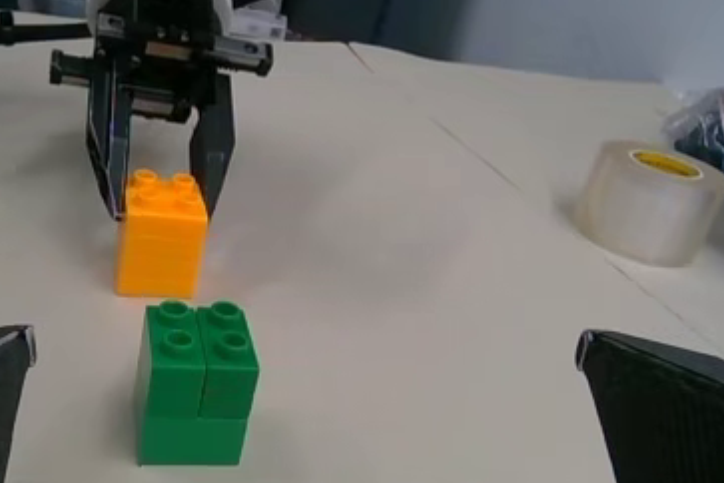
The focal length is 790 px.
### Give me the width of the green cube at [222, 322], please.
1.5 centimeters

